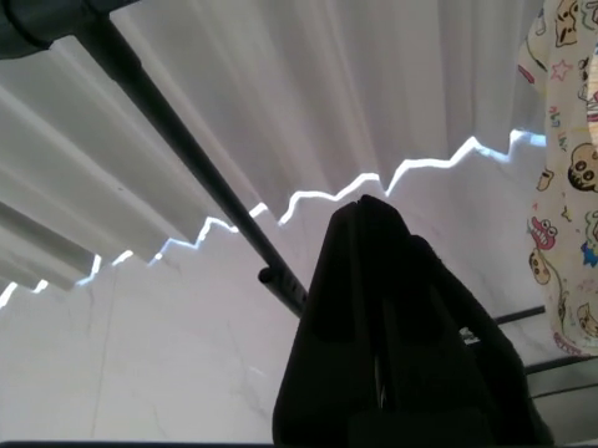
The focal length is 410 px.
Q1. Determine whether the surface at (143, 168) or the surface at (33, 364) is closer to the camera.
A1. The surface at (143, 168).

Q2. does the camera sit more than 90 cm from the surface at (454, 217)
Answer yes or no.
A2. Yes.

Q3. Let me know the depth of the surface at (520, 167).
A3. 125 cm.

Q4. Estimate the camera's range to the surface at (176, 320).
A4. 139 cm.

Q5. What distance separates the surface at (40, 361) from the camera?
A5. 147 cm.

